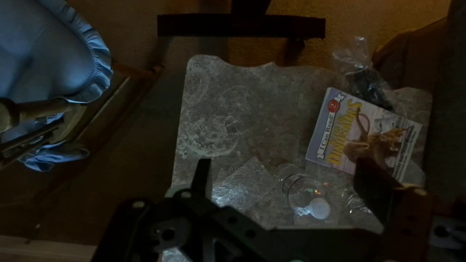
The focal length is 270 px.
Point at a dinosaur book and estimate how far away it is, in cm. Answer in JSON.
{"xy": [359, 131], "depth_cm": 55.0}
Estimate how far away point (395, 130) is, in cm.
56.5
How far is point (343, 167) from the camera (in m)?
0.550
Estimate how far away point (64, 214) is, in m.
1.118
